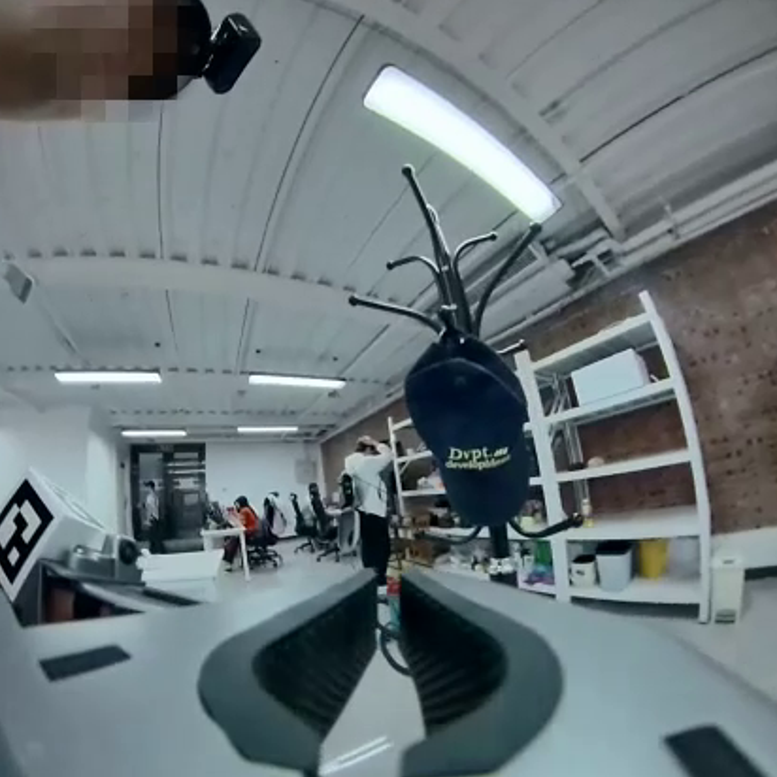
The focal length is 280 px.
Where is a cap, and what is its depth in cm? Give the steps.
Location: (464, 396)
Opposite edges: (431, 449), (525, 405)
Size in pixels = sqrt((525 - 431)^2 + (449 - 405)^2) = 104 px
Physical size ≈ 13.5 cm
Distance from the camera = focal length * physical size / size in pixels = 280 * 13.5 / 104 = 36.3 cm
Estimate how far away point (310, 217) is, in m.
1.622
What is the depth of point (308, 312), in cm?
266.8
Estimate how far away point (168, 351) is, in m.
2.791
